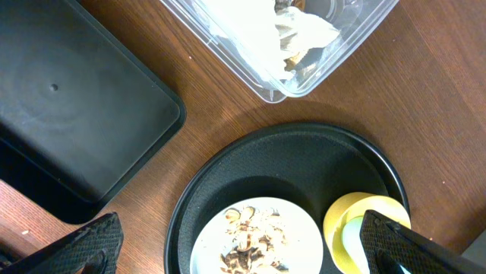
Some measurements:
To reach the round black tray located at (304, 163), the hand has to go right.
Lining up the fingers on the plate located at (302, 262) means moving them 0.087 m right and 0.255 m down.
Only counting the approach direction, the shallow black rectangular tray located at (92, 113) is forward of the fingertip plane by 0.203 m.
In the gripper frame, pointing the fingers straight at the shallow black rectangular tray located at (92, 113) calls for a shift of 0.181 m left and 0.030 m down.
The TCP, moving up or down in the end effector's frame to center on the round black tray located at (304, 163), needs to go 0.113 m down.
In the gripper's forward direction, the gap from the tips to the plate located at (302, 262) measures 0.176 m.
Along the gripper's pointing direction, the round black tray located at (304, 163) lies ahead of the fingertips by 0.226 m.
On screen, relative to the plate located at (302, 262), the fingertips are higher.
